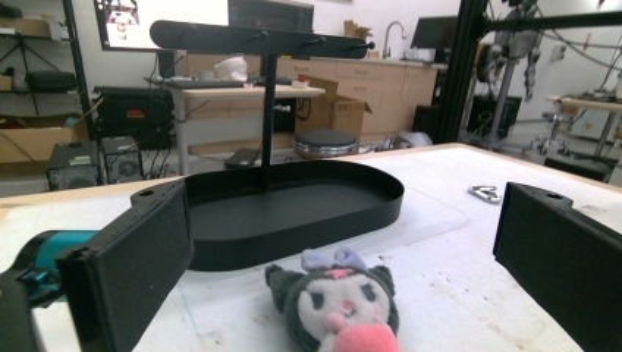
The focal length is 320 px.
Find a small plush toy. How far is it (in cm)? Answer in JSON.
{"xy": [335, 304], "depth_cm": 16.9}
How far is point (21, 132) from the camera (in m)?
1.862
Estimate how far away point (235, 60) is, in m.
1.783
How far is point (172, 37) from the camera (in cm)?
28.8
